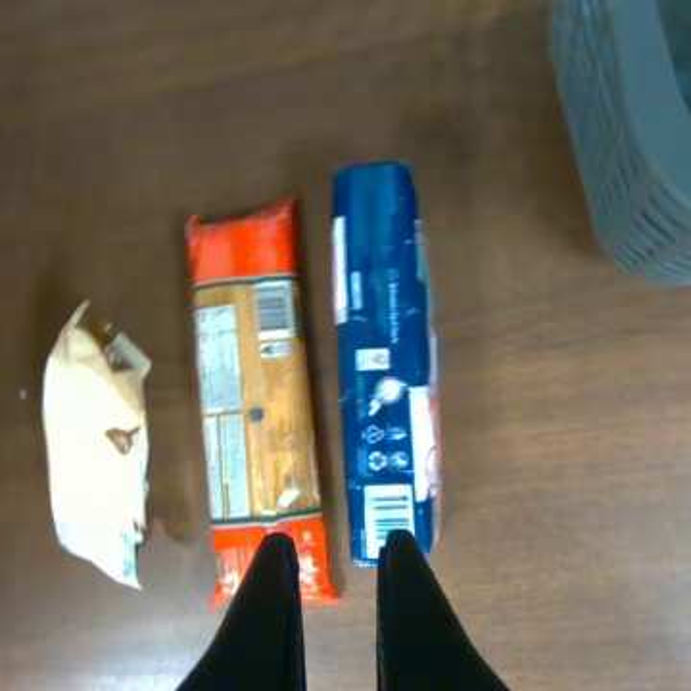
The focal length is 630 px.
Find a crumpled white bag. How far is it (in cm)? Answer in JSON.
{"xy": [96, 446], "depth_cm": 46.1}
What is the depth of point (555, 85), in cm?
48.9
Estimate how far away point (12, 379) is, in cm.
54.2
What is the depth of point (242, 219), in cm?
49.3
